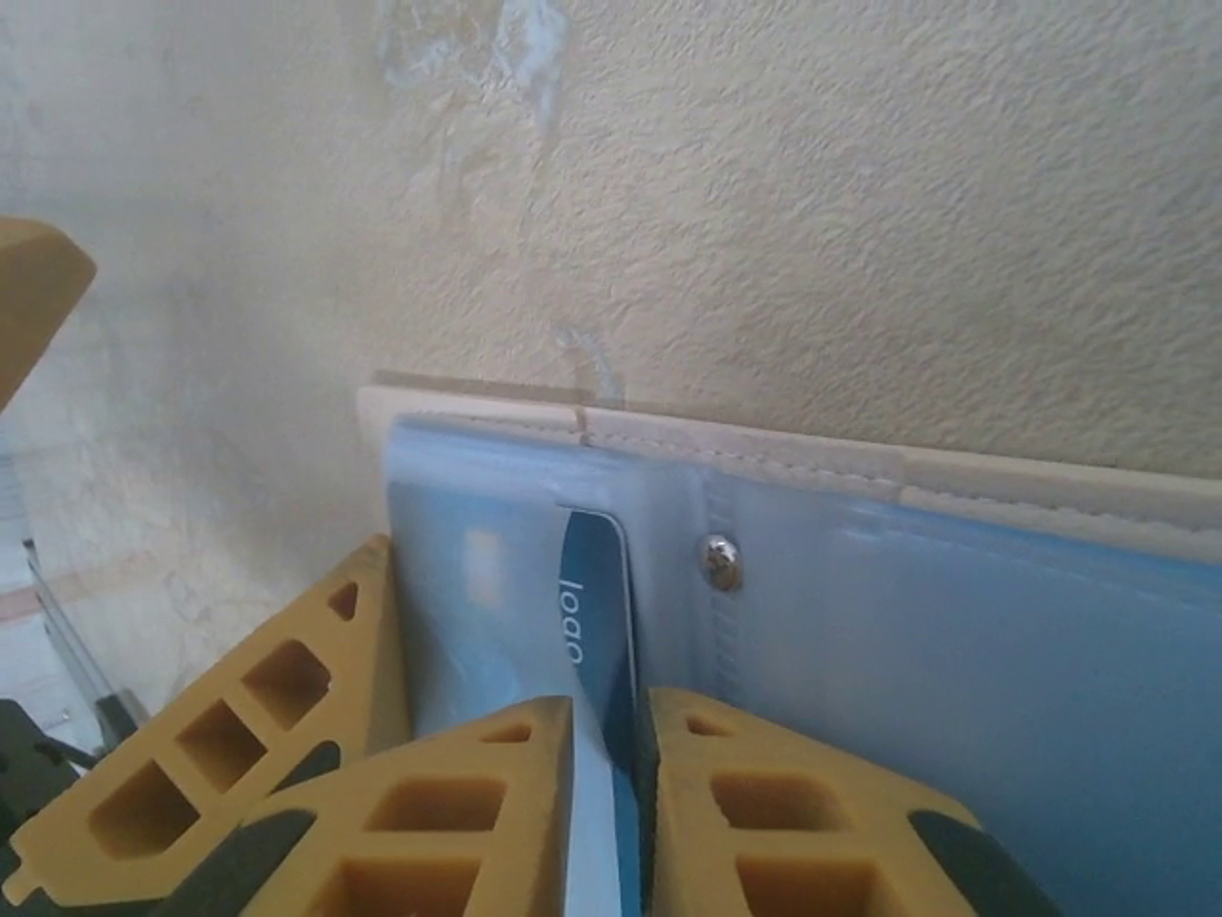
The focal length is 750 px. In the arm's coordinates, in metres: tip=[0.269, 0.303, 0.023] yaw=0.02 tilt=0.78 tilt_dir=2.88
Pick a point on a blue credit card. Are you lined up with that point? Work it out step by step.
Blue credit card: at (598, 612)
Where the gripper would land if lowered straight down: (641, 706)
Error right in the picture ~ -0.008 m
Error up in the picture ~ 0.010 m
Picture right, in the arm's axes = (cos(yaw), sin(yaw)) = (cos(0.02), sin(0.02)) = (1.000, 0.020)
Picture up, in the arm's axes = (-sin(yaw), cos(yaw)) = (-0.020, 1.000)
Move = error right * picture right + error up * picture up = -0.008 * (1.000, 0.020) + 0.010 * (-0.020, 1.000) = (-0.008, 0.010) m
Goal = tip + move = (0.269, 0.303) + (-0.008, 0.010) = (0.261, 0.313) m
Distance to move = sqrt((-0.008)**2 + 0.010**2) = 0.013 m
Lined up (within 0.02 m)? 0.013 < 0.02, so yes
